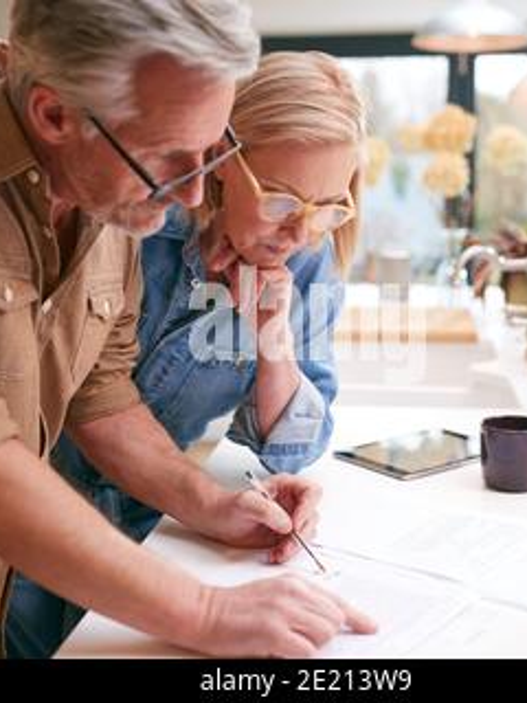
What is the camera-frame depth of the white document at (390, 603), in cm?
102.0
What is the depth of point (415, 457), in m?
1.57
